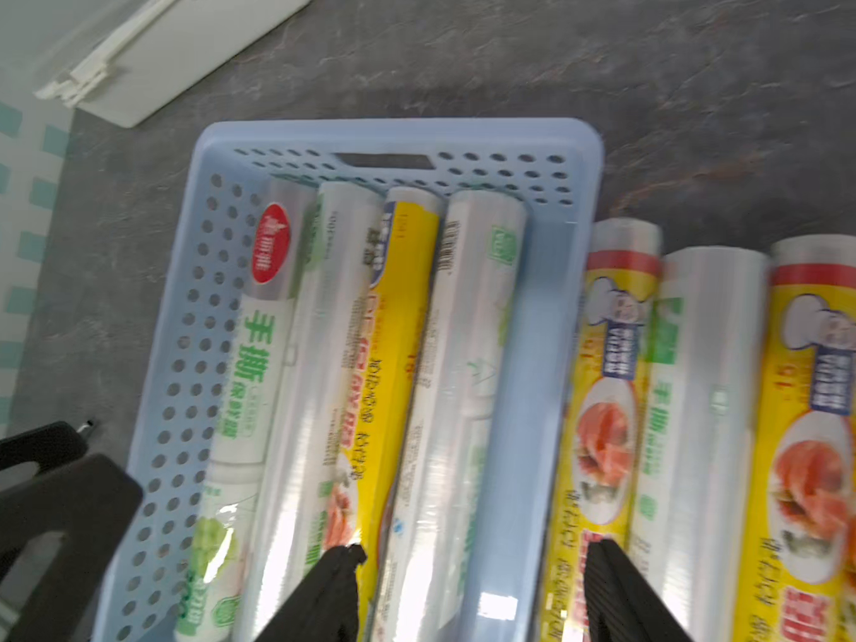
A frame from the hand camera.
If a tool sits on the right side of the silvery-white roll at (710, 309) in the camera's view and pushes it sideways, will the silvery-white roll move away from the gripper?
No.
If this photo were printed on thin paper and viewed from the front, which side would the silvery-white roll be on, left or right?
Right.
